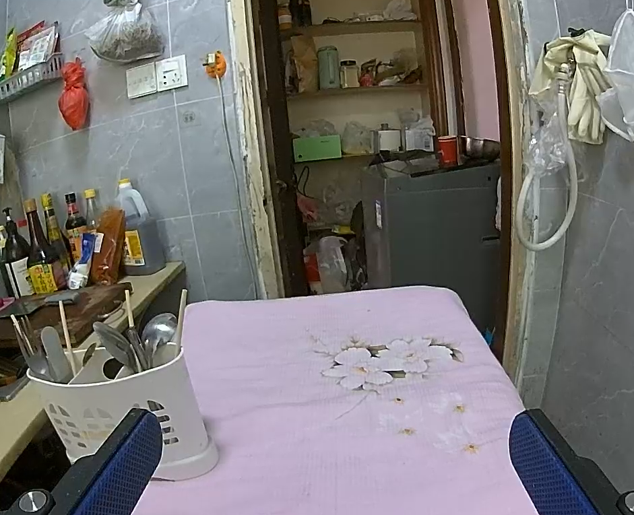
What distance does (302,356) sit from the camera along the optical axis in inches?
22.67

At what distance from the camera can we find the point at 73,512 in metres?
0.061

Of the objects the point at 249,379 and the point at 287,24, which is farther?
the point at 287,24

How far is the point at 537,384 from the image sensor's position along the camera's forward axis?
3.794ft

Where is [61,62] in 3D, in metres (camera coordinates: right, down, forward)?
(-0.717, -0.565, 0.912)

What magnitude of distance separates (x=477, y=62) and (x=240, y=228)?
1323 millimetres

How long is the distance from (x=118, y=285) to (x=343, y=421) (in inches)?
25.97

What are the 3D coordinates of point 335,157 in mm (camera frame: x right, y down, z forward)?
(93, -523, 2127)

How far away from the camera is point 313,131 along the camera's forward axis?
218.9 centimetres

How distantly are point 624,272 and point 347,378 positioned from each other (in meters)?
0.685

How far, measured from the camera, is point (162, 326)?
1.303 ft

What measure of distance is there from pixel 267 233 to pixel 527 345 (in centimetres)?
83.6

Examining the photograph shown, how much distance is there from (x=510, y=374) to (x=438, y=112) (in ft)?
4.760

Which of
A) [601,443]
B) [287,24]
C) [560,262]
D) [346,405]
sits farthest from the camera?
[287,24]

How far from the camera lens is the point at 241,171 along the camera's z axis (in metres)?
1.028

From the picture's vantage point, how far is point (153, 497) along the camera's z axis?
33.1 cm

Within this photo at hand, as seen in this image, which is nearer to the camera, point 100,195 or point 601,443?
point 601,443

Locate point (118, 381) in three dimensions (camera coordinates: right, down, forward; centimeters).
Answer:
(-17.6, 10.5, 32.3)

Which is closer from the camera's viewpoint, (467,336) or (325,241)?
(467,336)

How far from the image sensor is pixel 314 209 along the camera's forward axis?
220.0cm

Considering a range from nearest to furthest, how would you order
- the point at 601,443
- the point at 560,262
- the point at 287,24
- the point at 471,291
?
the point at 601,443 → the point at 560,262 → the point at 471,291 → the point at 287,24

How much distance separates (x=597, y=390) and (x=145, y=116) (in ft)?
4.461

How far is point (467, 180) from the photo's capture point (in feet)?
4.507
